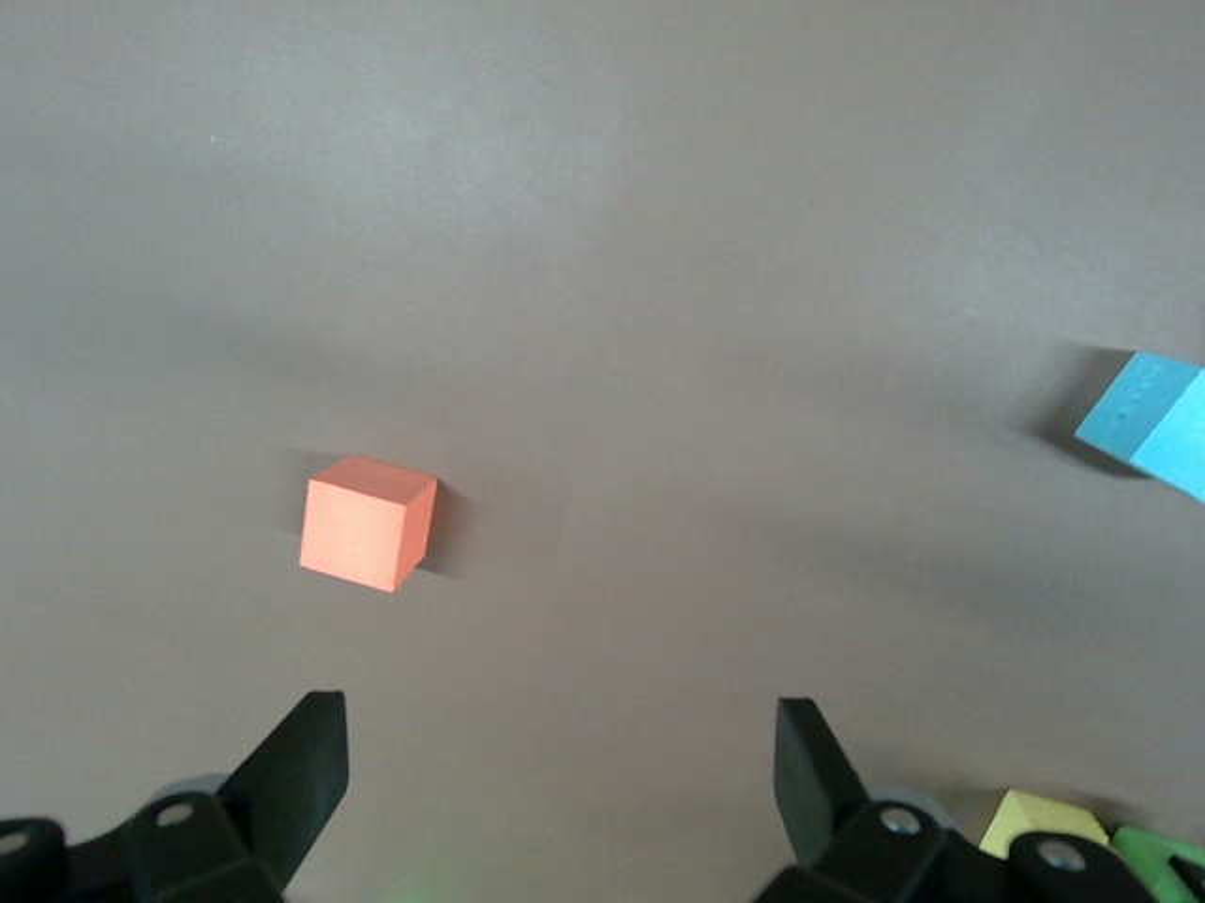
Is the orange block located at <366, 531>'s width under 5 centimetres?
no
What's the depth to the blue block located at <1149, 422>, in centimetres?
39 centimetres
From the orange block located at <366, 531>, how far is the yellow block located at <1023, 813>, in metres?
0.48 metres
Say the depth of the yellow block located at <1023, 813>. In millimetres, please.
496 millimetres
